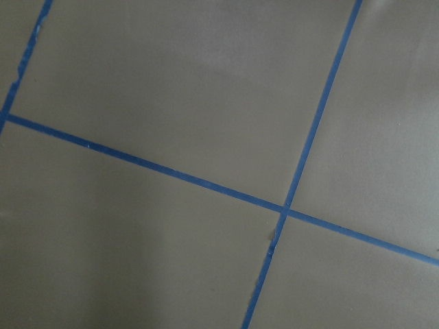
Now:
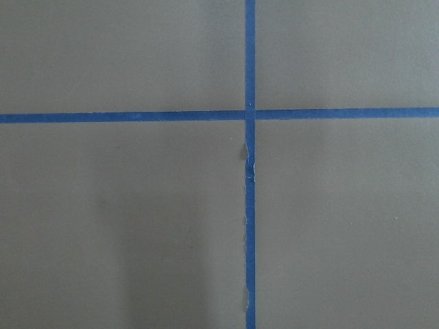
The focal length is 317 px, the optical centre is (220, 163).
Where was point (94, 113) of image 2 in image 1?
[177, 171]
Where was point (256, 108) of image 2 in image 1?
[290, 208]
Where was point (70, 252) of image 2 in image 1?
[120, 268]
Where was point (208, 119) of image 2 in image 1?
[256, 204]
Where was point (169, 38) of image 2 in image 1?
[250, 138]
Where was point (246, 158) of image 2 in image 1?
[272, 240]
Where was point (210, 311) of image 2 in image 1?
out of view
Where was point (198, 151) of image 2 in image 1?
[241, 224]
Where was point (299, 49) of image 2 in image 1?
[331, 179]
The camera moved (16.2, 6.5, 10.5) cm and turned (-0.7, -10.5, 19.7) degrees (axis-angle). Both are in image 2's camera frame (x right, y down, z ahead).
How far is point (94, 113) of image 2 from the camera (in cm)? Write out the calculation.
Same point in image 1: (177, 171)
Lens distortion: small
Without the rotation = (177, 171) rotated by (0.7, 10.5, -19.7) degrees = (239, 171)
Disparity in x = 239 - 94 = 145 px
Pixels from centre = 239 - 220 = 19 px
Depth = (focal length * move right - pixels from centre * move ahead) / disparity = (317 * 16.2 - 19 * 10.5) / 145 = (5135.4 - 199.5) / 145 = 4935.9 / 145 = 34.0 cm
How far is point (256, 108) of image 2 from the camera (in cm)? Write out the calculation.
Same point in image 1: (290, 208)
Lens distortion: small
Without the rotation = (290, 208) rotated by (0.7, 10.5, -19.7) degrees = (364, 169)
Disparity in x = 364 - 256 = 108 px
Pixels from centre = 364 - 220 = 144 px
Depth = (focal length * move right - pixels from centre * move ahead) / disparity = (317 * 16.2 - 144 * 10.5) / 108 = (5135.4 - 1512) / 108 = 3623.4 / 108 = 33.6 cm
